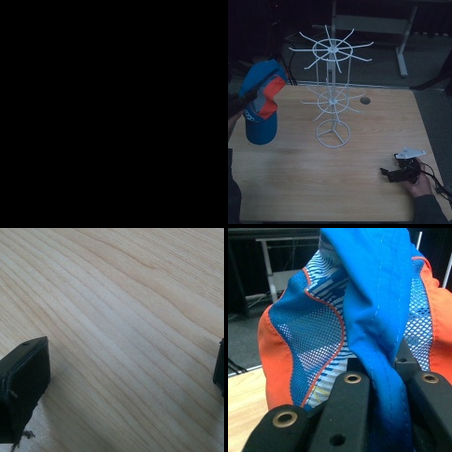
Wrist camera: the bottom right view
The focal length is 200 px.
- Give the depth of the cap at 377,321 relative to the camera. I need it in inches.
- about 3.4 inches
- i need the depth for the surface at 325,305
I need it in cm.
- about 12.8 centimetres
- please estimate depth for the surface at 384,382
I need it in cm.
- about 7.6 centimetres
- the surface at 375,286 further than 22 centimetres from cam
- no
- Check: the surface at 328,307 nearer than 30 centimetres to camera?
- yes
